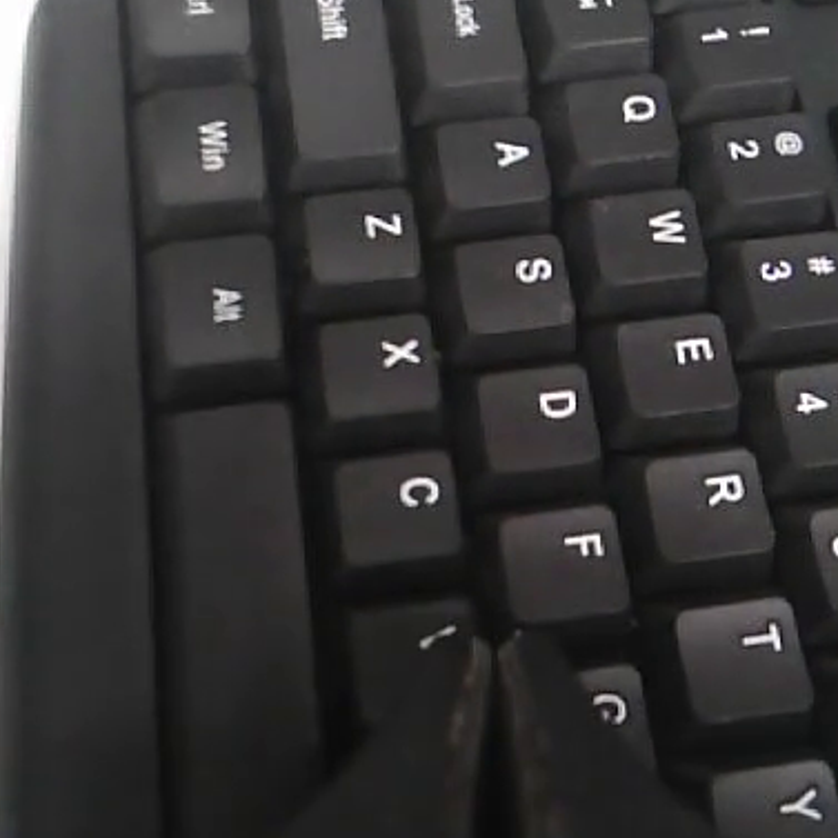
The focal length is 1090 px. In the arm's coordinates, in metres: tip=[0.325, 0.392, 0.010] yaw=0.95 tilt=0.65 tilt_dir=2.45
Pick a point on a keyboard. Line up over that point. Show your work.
Keyboard: pixel (621, 316)
Where the gripper would land: (489, 775)
Error right in the image ≈ 0.017 m
Error up in the image ≈ 0.059 m
Image right, in the arm's axes = (cos(yaw), sin(yaw)) = (cos(0.95), sin(0.95)) = (0.582, 0.813)
Image up, in the arm's axes = (-sin(yaw), cos(yaw)) = (-0.813, 0.582)
Move = error right × image right + error up × image up = 0.017 × (0.582, 0.813) + 0.059 × (-0.813, 0.582) = (-0.038, 0.048) m
Target = tip + move = (0.325, 0.392) + (-0.038, 0.048) = (0.287, 0.440) m
Distance to move = √((-0.038)² + 0.048²) = 0.061 m
Lined up already (within 0.02 m)? 0.061 ≥ 0.02, so no
